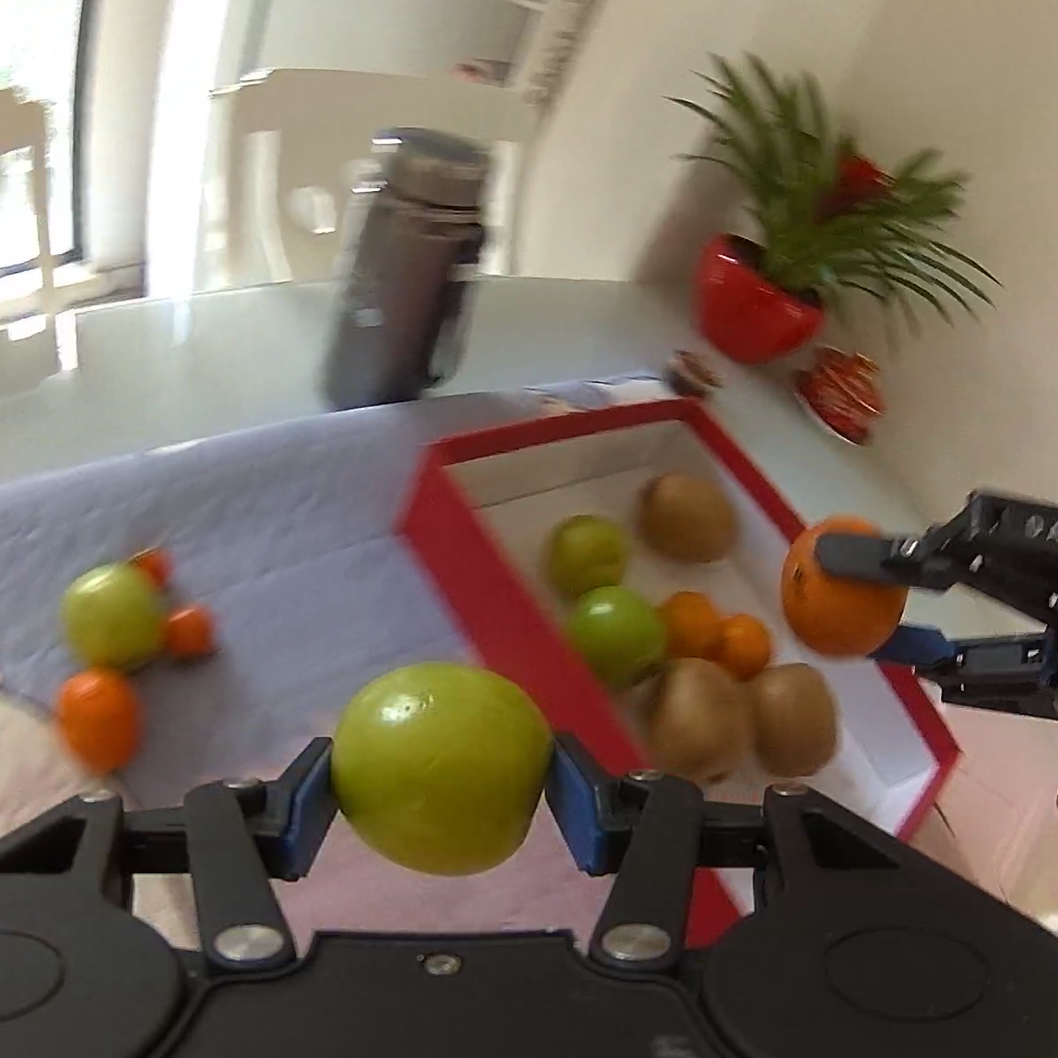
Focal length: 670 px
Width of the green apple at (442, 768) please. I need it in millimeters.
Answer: The green apple at (442, 768): about 44 millimeters.
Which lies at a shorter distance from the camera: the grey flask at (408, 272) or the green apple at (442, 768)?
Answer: Closer: the green apple
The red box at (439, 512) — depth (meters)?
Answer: I'd say 0.317 meters.
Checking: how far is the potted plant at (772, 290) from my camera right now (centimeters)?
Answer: Looks like 56.7 centimeters.
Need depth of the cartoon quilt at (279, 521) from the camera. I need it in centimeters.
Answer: 33.6 centimeters.
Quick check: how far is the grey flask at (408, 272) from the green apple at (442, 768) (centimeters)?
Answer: Roughly 30.5 centimeters.
